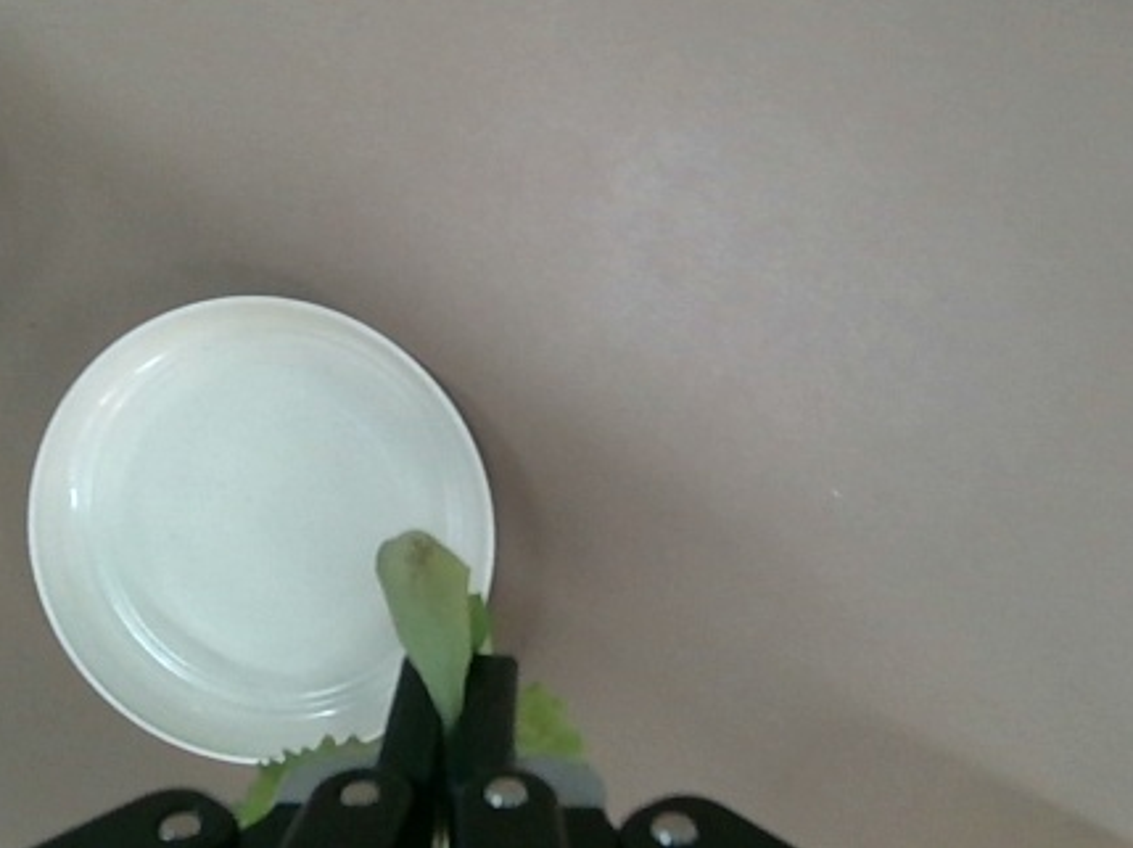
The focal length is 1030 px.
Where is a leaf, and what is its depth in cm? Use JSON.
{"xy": [423, 574], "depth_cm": 17.0}
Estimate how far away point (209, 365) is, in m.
0.44
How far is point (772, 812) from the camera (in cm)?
44.4
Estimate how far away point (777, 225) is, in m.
0.43
